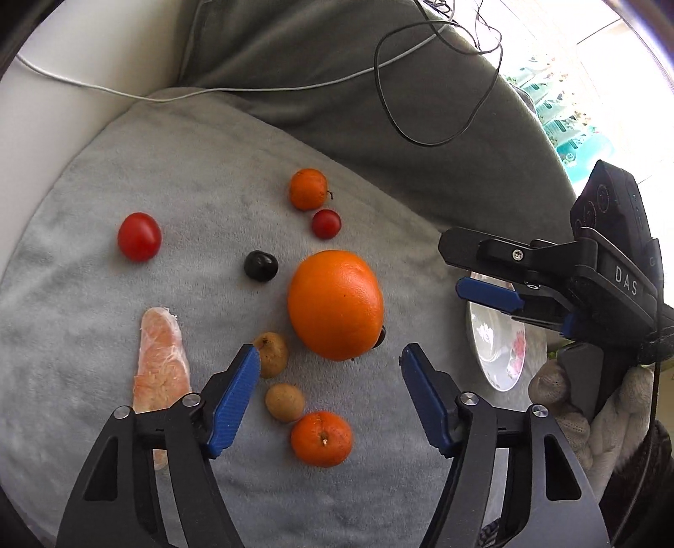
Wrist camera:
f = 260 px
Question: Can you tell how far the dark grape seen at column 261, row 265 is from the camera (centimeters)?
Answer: 16.9

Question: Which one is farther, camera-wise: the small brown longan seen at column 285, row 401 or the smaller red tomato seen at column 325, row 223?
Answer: smaller red tomato

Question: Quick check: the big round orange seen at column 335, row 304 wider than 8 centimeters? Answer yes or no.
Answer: No.

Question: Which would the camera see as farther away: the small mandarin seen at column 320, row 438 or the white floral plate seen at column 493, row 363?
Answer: white floral plate

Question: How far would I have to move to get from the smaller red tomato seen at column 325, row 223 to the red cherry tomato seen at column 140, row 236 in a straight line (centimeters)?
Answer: 14.1

